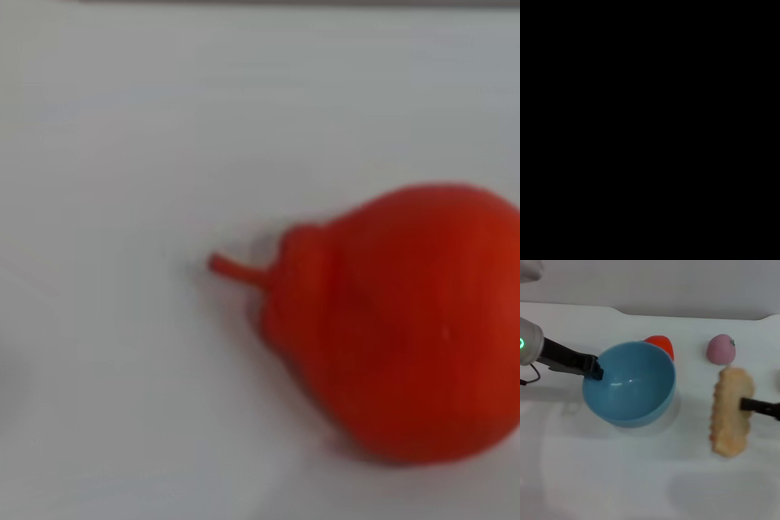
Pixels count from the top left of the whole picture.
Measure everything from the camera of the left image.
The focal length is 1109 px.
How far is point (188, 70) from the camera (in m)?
0.37
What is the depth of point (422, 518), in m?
0.33
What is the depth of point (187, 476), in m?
0.31
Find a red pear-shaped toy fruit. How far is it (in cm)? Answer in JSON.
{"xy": [413, 318], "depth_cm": 30.3}
